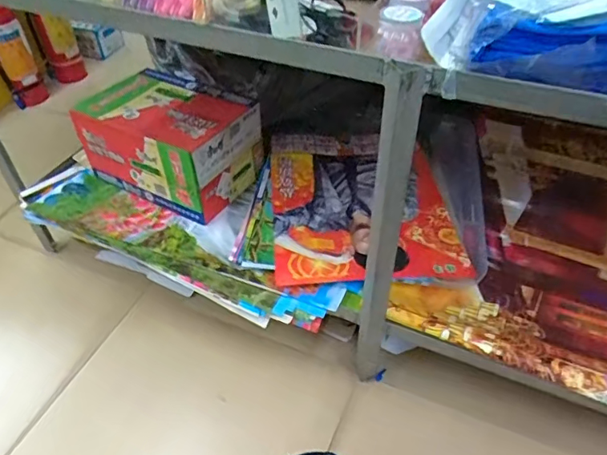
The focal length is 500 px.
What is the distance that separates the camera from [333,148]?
1.42 meters

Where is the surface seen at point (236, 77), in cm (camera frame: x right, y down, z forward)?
(-17.5, -39.6, 132.0)

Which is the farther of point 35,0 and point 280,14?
point 35,0

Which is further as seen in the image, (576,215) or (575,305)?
(576,215)

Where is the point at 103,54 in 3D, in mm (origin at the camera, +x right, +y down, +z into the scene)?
(-867, -748, 2170)

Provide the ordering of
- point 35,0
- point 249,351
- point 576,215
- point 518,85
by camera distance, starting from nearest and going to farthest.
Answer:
point 518,85
point 35,0
point 249,351
point 576,215

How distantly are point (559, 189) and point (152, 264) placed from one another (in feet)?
3.38

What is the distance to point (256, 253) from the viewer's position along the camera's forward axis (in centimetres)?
109.0

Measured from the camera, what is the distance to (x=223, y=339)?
1188 mm

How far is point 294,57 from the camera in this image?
2.177 feet

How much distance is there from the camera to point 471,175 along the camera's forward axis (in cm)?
132.7

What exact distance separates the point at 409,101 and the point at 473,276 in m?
0.56

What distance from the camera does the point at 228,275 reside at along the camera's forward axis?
104.3 cm

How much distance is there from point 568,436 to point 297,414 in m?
0.56

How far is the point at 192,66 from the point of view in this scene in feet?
4.07

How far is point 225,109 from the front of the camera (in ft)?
3.91

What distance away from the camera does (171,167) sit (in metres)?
1.13

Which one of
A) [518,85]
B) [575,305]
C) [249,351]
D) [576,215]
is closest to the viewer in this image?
[518,85]

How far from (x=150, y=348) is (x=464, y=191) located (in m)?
0.89

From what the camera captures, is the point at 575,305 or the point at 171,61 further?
the point at 171,61

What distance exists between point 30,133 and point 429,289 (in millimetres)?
1727

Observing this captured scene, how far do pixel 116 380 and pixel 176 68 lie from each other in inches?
31.32

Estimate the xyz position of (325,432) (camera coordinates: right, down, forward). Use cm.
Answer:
(4.8, 44.2, 108.1)
